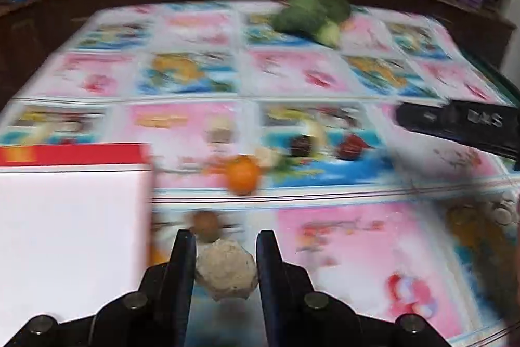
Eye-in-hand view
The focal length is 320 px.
How much is the width of the orange at [242, 171] in cm?
2.7 centimetres
Estimate how far from the lens the orange at [242, 171] is. Answer in cm.
24.1 centimetres
